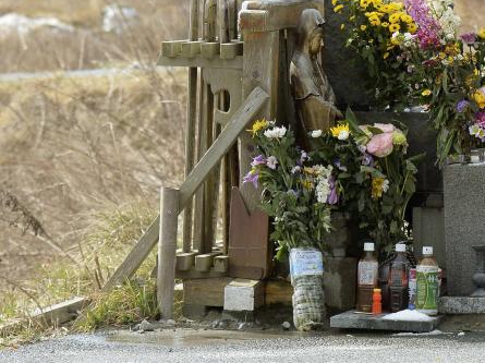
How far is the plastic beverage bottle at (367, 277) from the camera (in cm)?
1458.6
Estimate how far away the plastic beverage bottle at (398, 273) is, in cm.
1457.0
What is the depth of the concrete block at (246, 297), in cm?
1515.6
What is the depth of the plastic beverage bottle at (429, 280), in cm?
1431.2
